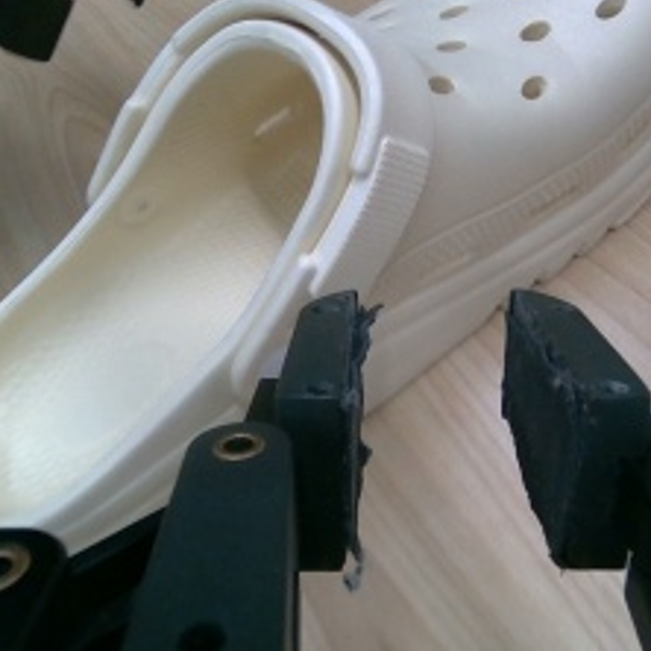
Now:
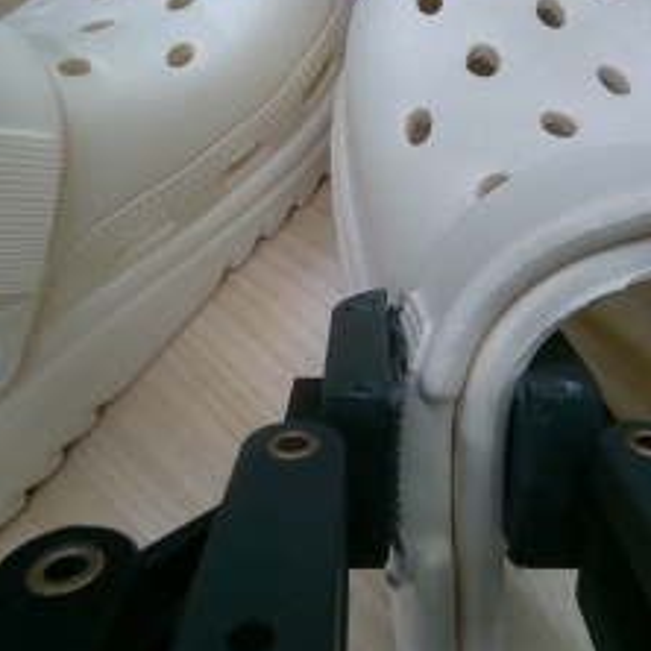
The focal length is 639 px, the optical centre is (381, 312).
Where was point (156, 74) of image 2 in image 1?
[511, 104]
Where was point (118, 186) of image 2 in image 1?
[452, 210]
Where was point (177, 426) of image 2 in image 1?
[423, 458]
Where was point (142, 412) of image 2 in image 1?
[388, 434]
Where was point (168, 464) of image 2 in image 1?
[410, 496]
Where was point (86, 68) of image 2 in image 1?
[449, 88]
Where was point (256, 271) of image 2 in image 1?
hidden
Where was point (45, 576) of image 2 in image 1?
on the gripper
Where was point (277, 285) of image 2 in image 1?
hidden
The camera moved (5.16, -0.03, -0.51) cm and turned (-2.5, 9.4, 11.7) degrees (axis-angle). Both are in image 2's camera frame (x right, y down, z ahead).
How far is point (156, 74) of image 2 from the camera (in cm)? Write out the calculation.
Same point in image 1: (511, 104)
Lens distortion: small
Corrected for the turn = (511, 104) rotated by (2.5, -9.4, -11.7) degrees = (359, 64)
Shift in x = 359 - 156 = 203 px
Pixels from centre = 359 - 381 = -22 px
Depth = (focal length * move right - pixels from centre * move ahead) / shift = (639 * 5.16 - (-22) * (-0.51)) / 203 = (3297.24 - 11.22) / 203 = 3286.02 / 203 = 16.2 cm
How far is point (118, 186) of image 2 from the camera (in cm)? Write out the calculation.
Same point in image 1: (452, 210)
Lens distortion: small
Corrected for the turn = (452, 210) rotated by (2.5, -9.4, -11.7) degrees = (323, 180)
Shift in x = 323 - 118 = 205 px
Pixels from centre = 323 - 381 = -58 px
Depth = (focal length * move right - pixels from centre * move ahead) / shift = (639 * 5.16 - (-58) * (-0.51)) / 205 = (3297.24 - 29.58) / 205 = 3267.66 / 205 = 15.9 cm
